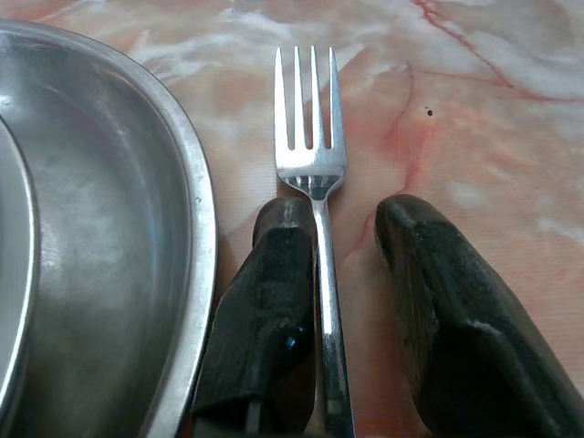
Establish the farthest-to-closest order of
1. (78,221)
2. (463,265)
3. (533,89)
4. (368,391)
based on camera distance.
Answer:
(533,89) > (78,221) > (368,391) > (463,265)

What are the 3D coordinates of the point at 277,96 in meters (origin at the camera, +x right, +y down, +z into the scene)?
(-0.005, -0.047, 0.150)

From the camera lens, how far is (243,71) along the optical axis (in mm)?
164

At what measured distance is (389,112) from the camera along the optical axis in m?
0.147

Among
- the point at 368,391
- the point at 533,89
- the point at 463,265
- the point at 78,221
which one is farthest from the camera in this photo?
the point at 533,89

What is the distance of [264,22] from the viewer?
0.186 m

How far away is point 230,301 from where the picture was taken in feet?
0.224

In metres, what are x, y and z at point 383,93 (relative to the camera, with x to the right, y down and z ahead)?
(0.039, -0.050, 0.155)

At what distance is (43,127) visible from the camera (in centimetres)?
13.3

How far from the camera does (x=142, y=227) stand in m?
0.107

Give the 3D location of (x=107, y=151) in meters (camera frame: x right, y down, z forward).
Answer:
(-0.060, -0.020, 0.120)

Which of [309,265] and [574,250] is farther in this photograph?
[574,250]

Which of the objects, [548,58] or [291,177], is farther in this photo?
[548,58]

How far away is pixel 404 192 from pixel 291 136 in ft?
0.151

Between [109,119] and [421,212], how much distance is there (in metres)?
0.101

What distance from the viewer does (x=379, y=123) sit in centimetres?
14.4

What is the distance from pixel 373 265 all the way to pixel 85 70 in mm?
111

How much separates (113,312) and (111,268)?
13 mm

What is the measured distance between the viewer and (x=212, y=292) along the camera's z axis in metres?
0.072

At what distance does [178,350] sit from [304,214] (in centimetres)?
4.4

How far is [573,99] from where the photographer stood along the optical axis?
15.7 cm

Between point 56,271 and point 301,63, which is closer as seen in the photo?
point 56,271

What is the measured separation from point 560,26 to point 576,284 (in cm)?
15.3
